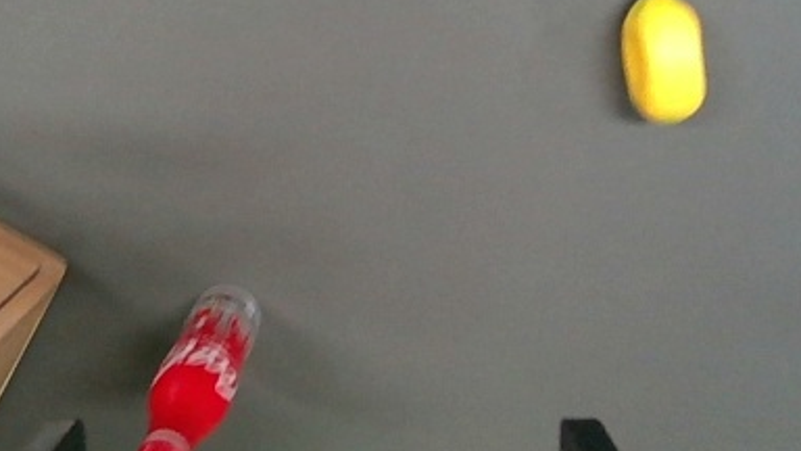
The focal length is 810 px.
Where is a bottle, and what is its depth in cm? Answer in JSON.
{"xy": [195, 387], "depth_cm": 49.7}
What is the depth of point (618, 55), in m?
0.546
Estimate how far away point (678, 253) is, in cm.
58.7
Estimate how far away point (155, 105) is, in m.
0.569
